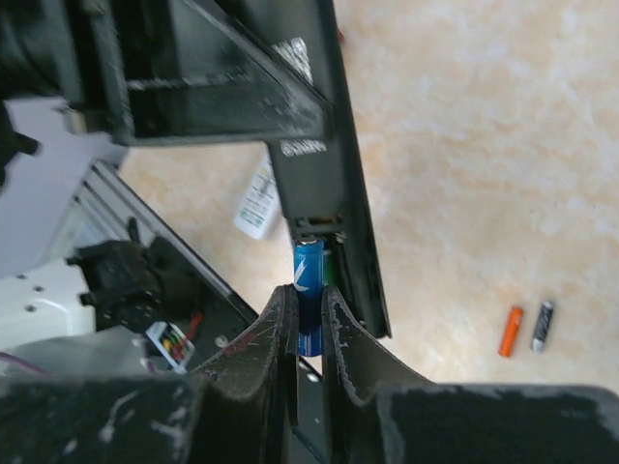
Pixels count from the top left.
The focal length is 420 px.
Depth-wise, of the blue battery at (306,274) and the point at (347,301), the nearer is the blue battery at (306,274).
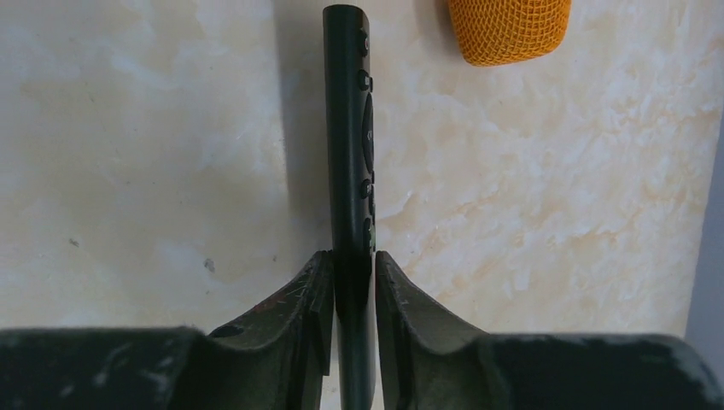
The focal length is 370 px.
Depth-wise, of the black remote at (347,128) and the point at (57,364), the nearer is the point at (57,364).
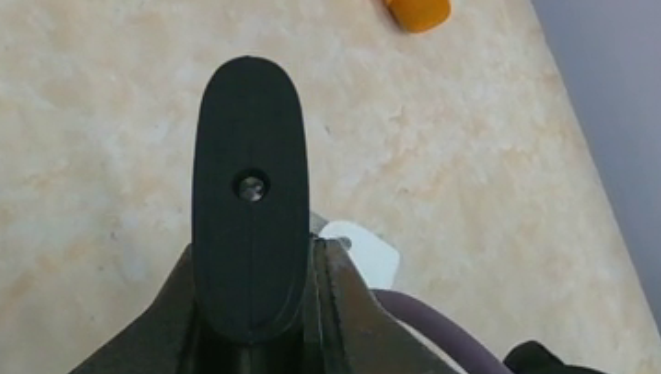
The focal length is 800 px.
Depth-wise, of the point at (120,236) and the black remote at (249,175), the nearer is the black remote at (249,175).
